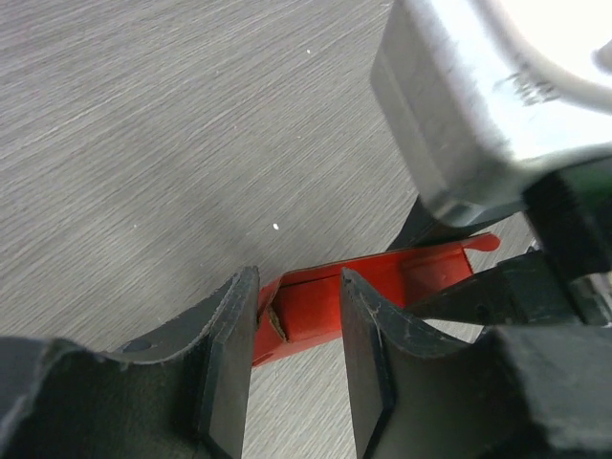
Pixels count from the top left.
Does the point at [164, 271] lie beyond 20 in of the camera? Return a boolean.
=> false
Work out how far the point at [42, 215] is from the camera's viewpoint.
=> 8.7 in
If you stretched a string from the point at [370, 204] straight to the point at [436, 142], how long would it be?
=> 10.3 in
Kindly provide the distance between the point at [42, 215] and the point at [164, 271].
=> 3.1 in
